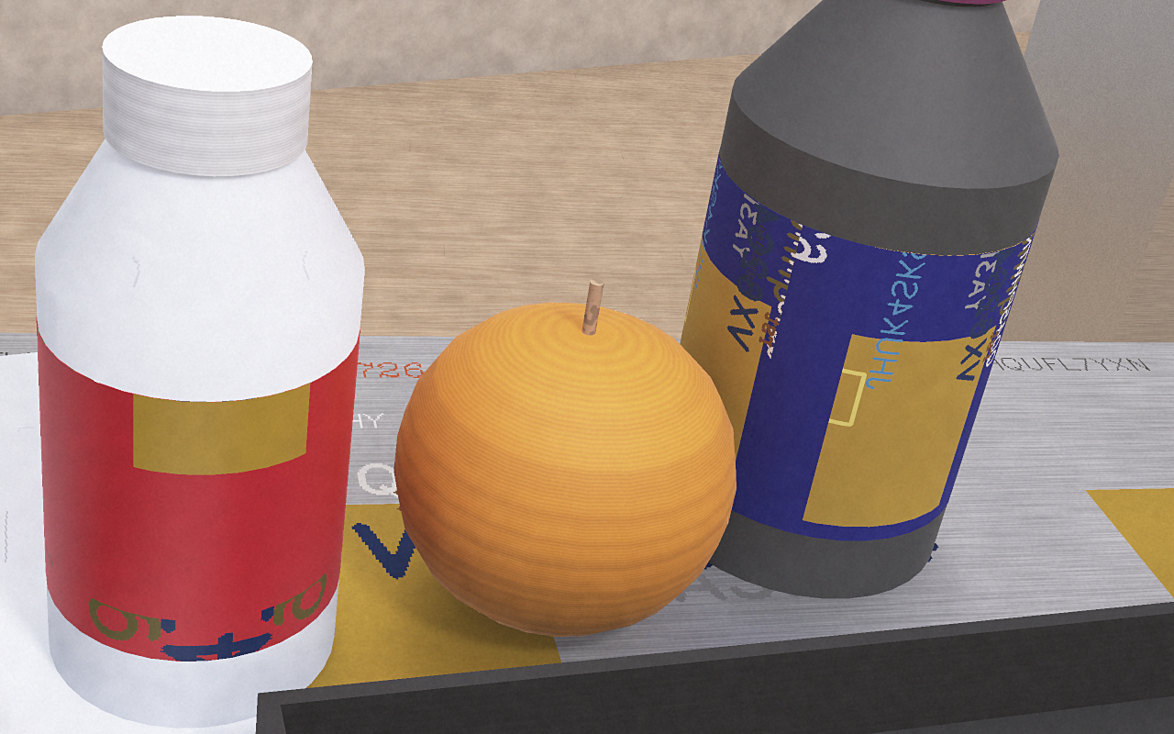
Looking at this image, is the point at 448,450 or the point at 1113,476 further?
the point at 1113,476

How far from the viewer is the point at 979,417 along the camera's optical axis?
0.397 meters

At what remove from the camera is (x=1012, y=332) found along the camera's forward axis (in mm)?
1752

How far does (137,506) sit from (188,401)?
2.2 cm

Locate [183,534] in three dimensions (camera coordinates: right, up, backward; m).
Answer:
(-0.063, -0.026, -0.247)

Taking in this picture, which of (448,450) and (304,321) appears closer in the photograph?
(304,321)

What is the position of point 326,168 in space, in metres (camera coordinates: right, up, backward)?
(-0.436, 0.331, -2.648)

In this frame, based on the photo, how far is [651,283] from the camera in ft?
8.085

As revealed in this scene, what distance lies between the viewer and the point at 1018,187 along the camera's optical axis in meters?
0.284

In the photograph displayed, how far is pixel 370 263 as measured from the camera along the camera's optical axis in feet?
7.822

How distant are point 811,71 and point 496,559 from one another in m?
0.104

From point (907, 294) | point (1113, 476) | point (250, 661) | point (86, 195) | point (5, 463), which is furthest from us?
point (1113, 476)

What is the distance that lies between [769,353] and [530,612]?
68mm

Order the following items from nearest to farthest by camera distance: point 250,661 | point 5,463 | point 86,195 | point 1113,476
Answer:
point 86,195
point 250,661
point 5,463
point 1113,476

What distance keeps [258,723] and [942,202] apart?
14.5cm

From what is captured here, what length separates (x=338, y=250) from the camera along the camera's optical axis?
24.5 centimetres

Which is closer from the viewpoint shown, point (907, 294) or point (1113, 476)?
point (907, 294)

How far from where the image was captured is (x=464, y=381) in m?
0.279

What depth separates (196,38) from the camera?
0.777 feet

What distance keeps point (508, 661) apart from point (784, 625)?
58 millimetres

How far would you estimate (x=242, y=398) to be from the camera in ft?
0.777

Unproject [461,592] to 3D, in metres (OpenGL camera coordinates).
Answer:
(-0.022, -0.040, -0.285)

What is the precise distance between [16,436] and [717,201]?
0.505ft
